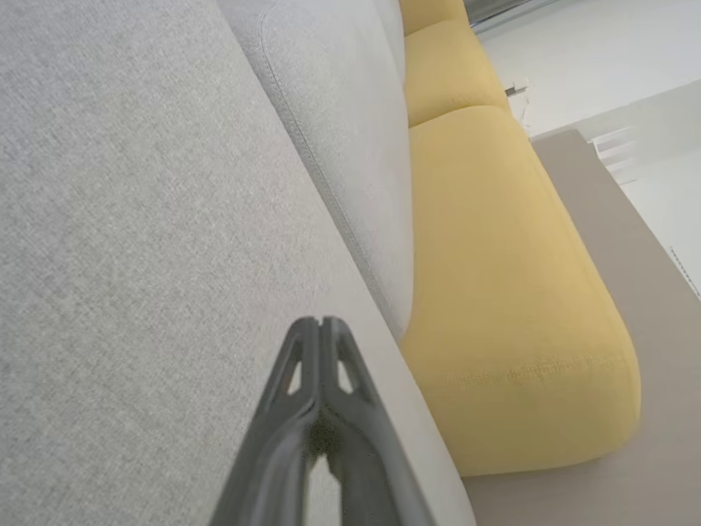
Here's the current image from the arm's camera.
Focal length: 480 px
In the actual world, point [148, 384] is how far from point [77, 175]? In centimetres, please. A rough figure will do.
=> 9 cm
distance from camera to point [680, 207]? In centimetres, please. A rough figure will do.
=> 170 cm
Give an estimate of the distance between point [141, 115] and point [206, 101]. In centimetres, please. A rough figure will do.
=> 7 cm
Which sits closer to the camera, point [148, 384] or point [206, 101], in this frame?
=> point [148, 384]
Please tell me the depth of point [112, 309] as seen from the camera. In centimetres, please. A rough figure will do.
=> 17 cm
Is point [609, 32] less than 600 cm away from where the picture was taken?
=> yes
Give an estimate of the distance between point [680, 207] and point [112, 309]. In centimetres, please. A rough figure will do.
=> 197 cm
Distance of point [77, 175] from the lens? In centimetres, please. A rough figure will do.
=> 18 cm
